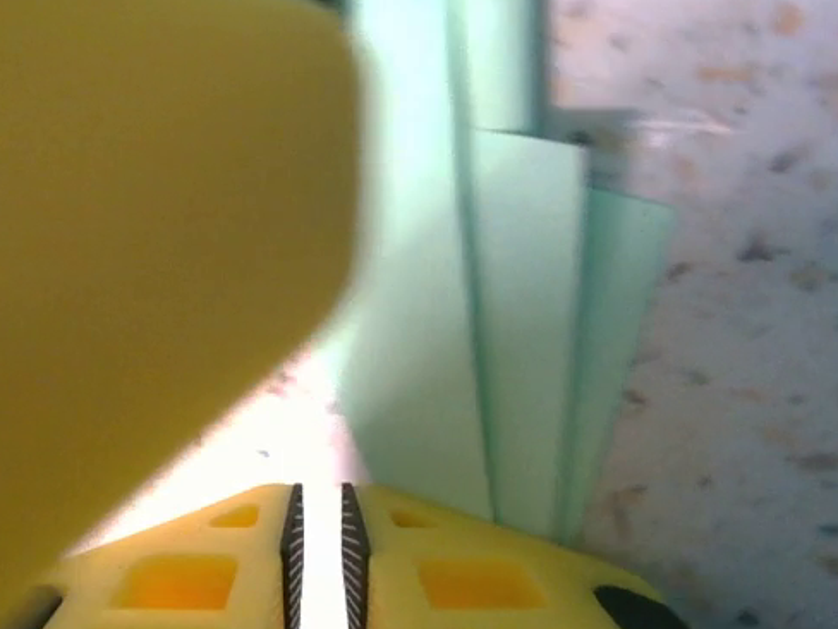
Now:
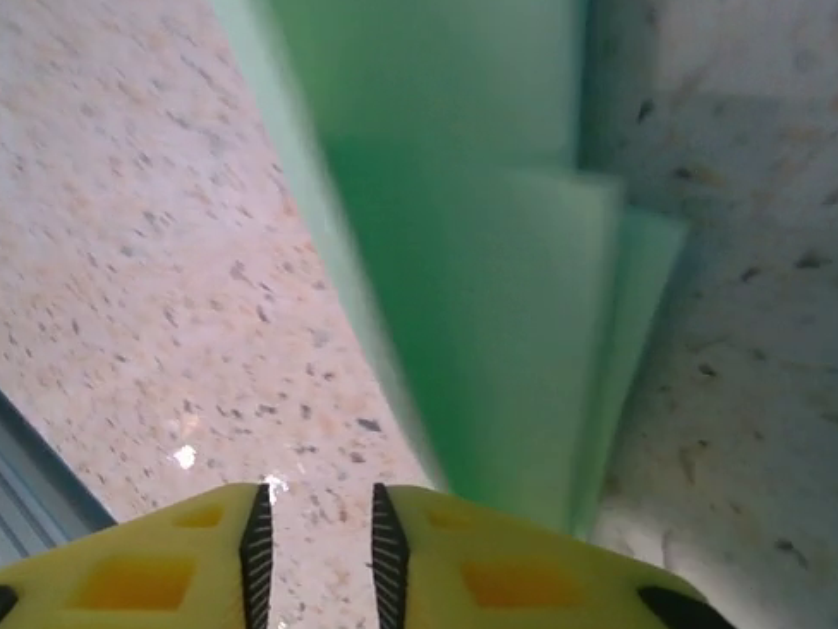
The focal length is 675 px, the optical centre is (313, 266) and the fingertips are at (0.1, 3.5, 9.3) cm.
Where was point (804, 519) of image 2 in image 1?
[769, 589]
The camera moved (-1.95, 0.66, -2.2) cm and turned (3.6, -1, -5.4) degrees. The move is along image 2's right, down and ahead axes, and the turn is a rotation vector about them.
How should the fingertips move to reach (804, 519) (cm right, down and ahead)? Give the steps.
In image 1: (769, 589)
Lens distortion: small
Without the rotation = (769, 589) rotated by (-3.6, 1, 5.4) degrees = (767, 692)
Parallax in y = 692 - 519 = 173 px
Pixels from centre = 692 - 266 = 426 px
Depth = (focal length * move down - pixels from centre * move ahead) / parallax = (675 * 0.66 - 426 * (-2.2)) / 173 = (445.5 - (-937.2)) / 173 = 1382.7 / 173 = 8.0 cm
Right of the camera = (x - centre x) * depth / focal length = (804 - 313) * 8.0 / 675 = 5.8 cm
Down from the camera = (y - centre y) * depth / focal length = (519 - 266) * 8.0 / 675 = 3.0 cm
From the fingertips = (right, down, depth) - fingertips = (5.8, 3.0, 8.0) - (0.1, 3.5, 9.3) = (5.7, -0.5, -1.3) cm
Would the fingertips close on that exact spot? no
